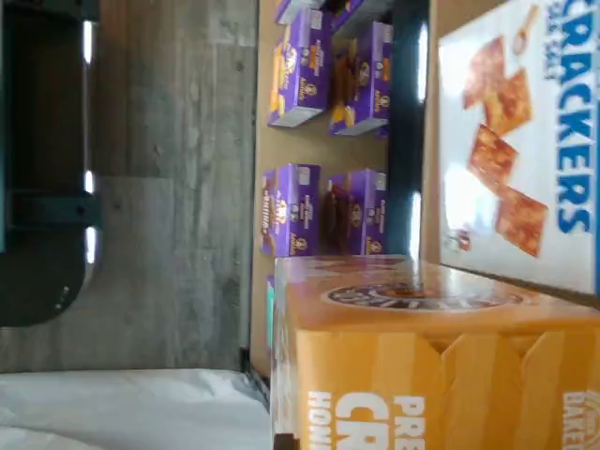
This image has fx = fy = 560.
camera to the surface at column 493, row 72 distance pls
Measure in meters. 0.303 meters.
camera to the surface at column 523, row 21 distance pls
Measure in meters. 0.279 meters.
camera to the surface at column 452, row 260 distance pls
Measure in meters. 0.353 meters.
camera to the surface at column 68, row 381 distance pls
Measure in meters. 0.960 meters.
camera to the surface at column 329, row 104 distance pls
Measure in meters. 1.015 meters.
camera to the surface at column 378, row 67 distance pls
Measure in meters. 0.827 meters.
